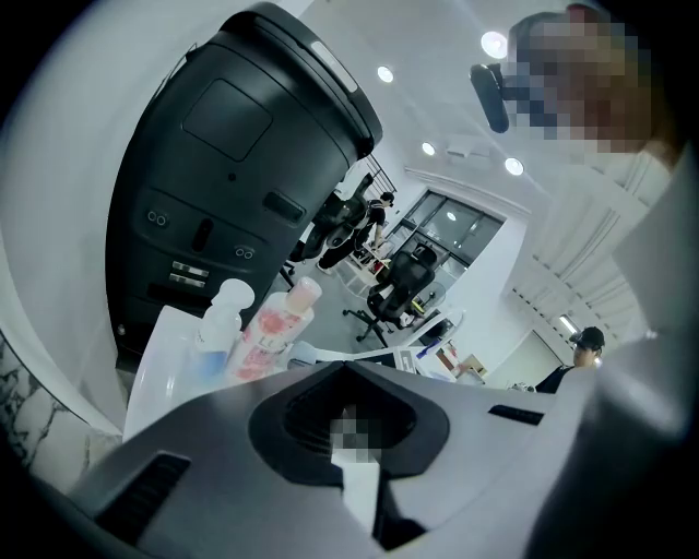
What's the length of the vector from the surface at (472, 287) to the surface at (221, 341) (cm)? 495.2 cm
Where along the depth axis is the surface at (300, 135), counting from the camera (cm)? 29.1 cm
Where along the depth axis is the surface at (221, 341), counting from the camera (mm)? 163 mm
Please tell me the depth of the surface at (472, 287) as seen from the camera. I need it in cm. 371.9 cm
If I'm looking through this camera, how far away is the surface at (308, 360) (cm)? 26.4 cm
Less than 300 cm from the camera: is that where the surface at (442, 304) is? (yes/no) no
